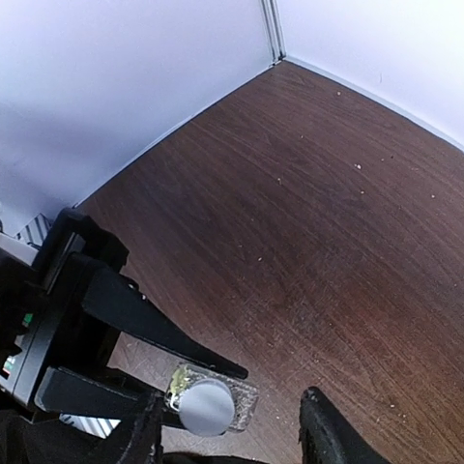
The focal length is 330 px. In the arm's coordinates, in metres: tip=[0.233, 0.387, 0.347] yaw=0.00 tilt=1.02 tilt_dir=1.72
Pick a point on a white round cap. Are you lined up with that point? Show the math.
White round cap: pixel (207, 403)
Going straight down, the gripper lands at: (245, 408)
Gap right in the image: about -0.013 m
Gap up in the image: about 0.002 m
Image right, in the arm's axes = (cos(yaw), sin(yaw)) = (cos(0.00), sin(0.00)) = (1.000, 0.000)
Image up, in the arm's axes = (-sin(yaw), cos(yaw)) = (0.000, 1.000)
Move = gap right * image right + gap up * image up = -0.013 * (1.000, 0.000) + 0.002 * (0.000, 1.000) = (-0.013, 0.002) m
Target = tip + move = (0.233, 0.387) + (-0.013, 0.002) = (0.220, 0.389) m
Length of the move = sqrt((-0.013)^2 + 0.002^2) = 0.013 m
Lined up (within 0.02 m)? 0.013 < 0.02, so yes
